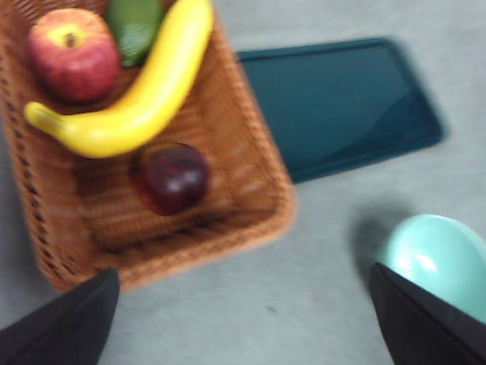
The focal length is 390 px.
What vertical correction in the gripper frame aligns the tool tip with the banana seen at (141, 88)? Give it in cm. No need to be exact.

3 up

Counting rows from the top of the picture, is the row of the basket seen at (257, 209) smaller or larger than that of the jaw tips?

smaller

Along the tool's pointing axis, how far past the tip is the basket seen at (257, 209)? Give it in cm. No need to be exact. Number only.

21

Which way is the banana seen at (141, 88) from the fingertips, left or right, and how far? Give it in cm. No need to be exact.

9 to the left

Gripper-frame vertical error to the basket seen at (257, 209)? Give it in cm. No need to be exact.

7 down

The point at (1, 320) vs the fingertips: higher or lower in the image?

lower

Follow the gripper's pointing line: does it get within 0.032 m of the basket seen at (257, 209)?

no

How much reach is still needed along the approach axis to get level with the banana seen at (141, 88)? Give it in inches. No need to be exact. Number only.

9

